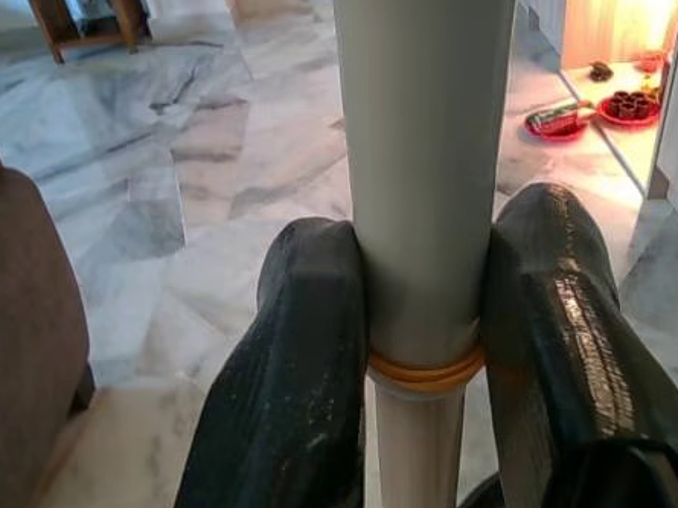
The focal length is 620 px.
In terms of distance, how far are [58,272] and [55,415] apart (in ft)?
0.667

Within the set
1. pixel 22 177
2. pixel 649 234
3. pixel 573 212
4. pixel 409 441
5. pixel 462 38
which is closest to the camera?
pixel 462 38

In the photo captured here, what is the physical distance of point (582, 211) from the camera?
0.099 meters

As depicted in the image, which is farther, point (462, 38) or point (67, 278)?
point (67, 278)

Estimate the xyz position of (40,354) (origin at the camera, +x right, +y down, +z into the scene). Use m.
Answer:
(-0.403, 0.134, 0.870)

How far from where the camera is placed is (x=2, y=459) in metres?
0.811

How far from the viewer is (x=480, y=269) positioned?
0.305ft

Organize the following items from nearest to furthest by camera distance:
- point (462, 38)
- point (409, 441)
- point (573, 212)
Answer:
point (462, 38)
point (573, 212)
point (409, 441)

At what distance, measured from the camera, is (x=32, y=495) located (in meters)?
0.880

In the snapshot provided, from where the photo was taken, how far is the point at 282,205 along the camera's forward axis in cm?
142.8

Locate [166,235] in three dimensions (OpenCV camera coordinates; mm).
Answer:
(-381, -43, 1400)

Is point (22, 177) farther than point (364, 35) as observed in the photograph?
Yes

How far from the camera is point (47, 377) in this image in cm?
88.9

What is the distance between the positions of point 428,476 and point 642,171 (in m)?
1.376

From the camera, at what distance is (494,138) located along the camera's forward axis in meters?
0.082

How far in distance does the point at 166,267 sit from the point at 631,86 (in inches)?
49.25

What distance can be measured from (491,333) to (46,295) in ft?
2.954

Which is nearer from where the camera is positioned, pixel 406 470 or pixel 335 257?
pixel 335 257

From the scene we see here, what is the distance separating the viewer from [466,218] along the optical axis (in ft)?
0.277

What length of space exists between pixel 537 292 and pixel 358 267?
0.076 ft

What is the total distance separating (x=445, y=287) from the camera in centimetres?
8.9

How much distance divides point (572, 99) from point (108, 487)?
139.0 cm

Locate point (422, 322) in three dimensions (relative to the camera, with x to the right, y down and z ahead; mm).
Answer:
(12, 10, 91)
